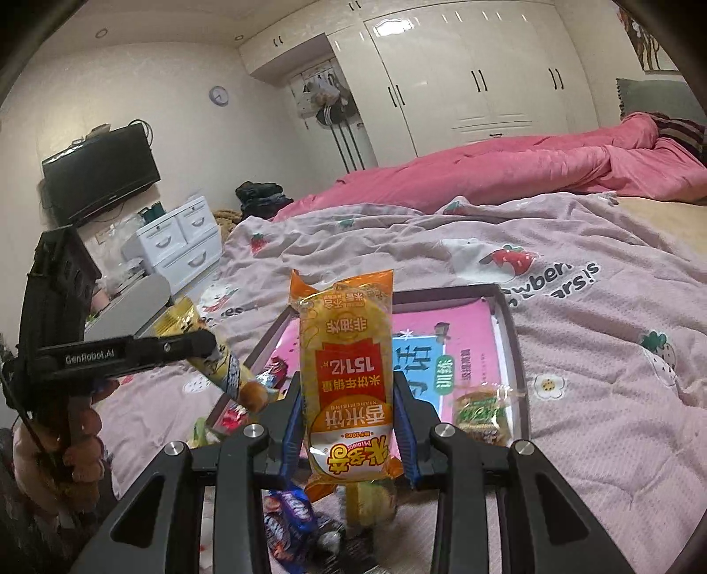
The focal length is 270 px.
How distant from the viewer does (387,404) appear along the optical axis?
9.8 centimetres

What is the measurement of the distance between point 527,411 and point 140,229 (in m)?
1.577

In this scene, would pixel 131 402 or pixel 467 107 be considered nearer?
pixel 131 402

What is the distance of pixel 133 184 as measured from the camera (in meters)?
1.118

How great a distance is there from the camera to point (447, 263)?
0.400 m

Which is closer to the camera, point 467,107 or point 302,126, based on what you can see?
point 467,107

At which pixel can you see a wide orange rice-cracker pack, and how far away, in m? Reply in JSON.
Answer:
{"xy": [347, 375], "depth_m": 0.098}

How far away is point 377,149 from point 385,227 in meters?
2.164

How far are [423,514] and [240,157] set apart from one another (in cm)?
269.0

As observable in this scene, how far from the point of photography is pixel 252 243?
74.5cm

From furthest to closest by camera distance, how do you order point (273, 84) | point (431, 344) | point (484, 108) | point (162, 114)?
1. point (273, 84)
2. point (484, 108)
3. point (162, 114)
4. point (431, 344)

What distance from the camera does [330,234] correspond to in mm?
636

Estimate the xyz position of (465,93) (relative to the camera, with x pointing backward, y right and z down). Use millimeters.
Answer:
(-1664, 1024, -1903)

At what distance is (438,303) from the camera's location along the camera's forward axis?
33.2cm

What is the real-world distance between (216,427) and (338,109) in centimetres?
340.3

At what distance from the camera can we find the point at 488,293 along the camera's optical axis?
29.9cm

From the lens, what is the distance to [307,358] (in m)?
0.099

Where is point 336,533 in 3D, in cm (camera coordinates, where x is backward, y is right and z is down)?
(-14.0, -0.9, 15.5)
